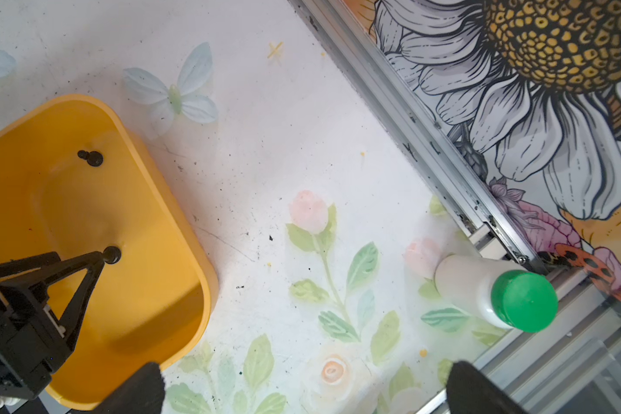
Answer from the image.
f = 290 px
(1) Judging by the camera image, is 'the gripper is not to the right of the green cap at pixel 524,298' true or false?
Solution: true
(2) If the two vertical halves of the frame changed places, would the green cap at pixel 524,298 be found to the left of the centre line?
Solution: yes
